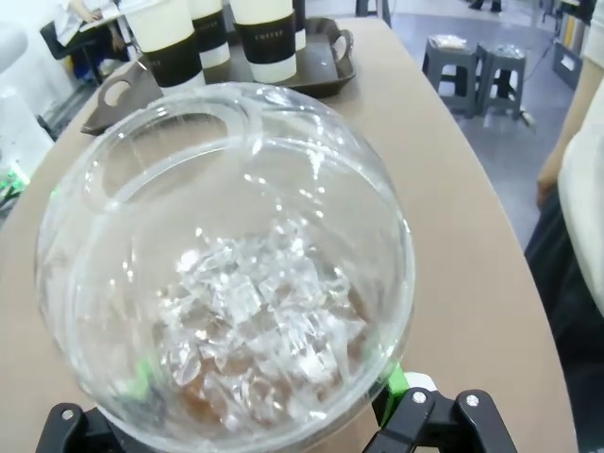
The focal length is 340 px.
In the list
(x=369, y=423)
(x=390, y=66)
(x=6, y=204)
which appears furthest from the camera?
(x=6, y=204)

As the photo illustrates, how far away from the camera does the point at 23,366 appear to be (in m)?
0.213

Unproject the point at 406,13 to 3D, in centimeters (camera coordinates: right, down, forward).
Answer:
(116.7, -249.0, 314.3)

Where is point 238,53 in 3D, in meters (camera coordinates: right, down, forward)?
(-0.110, -0.314, 0.525)

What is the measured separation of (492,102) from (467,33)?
164.1cm

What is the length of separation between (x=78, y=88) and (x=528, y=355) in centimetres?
380.0

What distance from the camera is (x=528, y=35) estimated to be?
2.680 metres

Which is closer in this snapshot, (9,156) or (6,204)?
(9,156)

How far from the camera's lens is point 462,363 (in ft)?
0.609

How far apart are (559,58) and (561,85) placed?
0.306 metres

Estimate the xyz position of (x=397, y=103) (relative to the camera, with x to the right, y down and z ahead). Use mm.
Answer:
(112, -156, 371)

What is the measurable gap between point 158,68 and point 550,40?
3923 mm

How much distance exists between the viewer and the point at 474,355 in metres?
0.187

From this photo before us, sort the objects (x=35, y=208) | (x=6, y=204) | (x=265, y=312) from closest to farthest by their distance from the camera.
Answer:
(x=265, y=312), (x=35, y=208), (x=6, y=204)

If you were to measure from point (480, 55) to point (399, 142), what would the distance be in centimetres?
183.7

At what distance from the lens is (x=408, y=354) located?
0.642 feet

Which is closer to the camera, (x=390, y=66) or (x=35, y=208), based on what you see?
(x=35, y=208)

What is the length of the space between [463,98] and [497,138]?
0.298 m

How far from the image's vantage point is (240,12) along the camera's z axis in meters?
0.347

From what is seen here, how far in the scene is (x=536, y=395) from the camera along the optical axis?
6.34 inches

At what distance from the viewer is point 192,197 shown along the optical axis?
73mm

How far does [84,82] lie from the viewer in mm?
2682

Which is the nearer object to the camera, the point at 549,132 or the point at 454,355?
the point at 454,355
